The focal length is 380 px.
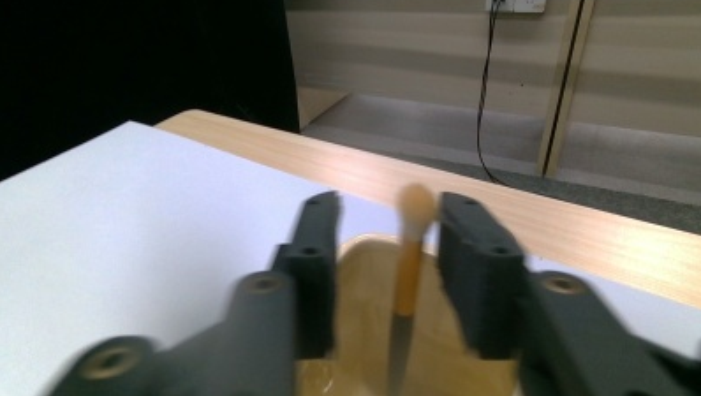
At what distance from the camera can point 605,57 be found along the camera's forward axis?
1120mm

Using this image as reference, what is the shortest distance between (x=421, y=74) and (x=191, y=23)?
2.726 feet

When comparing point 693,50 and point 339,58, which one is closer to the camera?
point 693,50

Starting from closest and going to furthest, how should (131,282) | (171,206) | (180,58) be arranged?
(131,282)
(171,206)
(180,58)

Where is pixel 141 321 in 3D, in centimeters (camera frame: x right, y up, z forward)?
(-15.2, -9.0, 27.8)

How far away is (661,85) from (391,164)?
1.10m

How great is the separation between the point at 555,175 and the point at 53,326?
5.085ft

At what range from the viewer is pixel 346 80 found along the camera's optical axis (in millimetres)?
1668

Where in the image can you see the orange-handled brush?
(409, 263)

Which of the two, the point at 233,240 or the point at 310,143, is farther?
the point at 310,143

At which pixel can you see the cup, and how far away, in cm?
(361,340), 18.8 cm

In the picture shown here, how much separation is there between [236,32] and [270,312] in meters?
1.44

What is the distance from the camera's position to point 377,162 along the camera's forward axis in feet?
1.48

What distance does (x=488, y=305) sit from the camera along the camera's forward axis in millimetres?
73

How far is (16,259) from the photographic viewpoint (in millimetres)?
352

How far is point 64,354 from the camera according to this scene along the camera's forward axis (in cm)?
26.2

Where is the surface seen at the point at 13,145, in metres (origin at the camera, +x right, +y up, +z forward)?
(-0.861, 0.135, 0.981)

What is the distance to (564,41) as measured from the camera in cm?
114.7

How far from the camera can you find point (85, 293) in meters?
0.31
